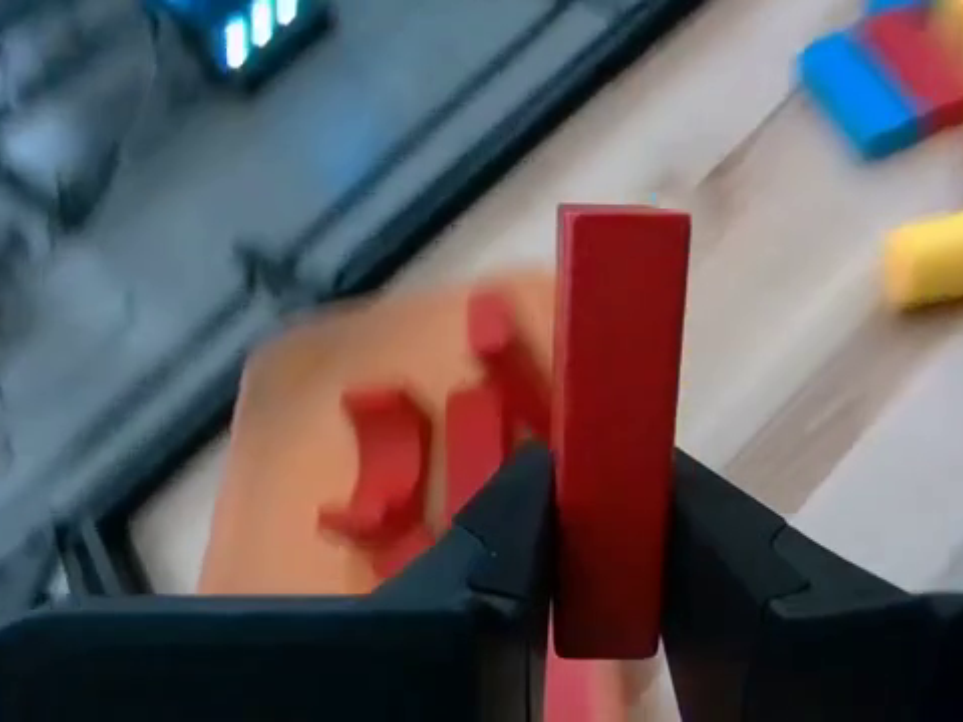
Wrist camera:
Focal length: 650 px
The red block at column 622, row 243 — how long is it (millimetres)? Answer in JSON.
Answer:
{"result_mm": 57}
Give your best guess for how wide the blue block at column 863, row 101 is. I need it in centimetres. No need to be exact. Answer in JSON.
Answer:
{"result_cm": 3}
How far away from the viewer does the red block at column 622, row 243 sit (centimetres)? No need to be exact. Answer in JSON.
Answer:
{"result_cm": 7}
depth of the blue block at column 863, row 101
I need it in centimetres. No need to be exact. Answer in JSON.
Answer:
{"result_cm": 29}
